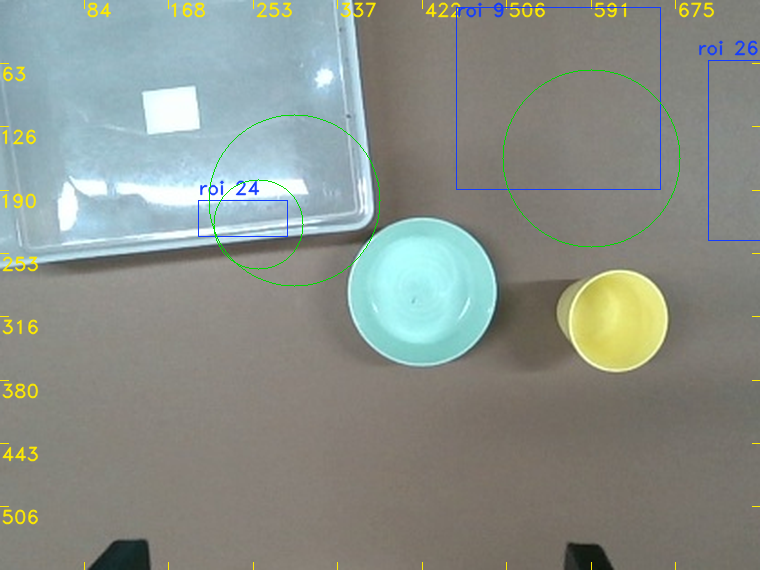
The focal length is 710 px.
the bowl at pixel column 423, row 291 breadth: 4.9 inches
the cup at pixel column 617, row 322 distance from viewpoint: 23.6 inches
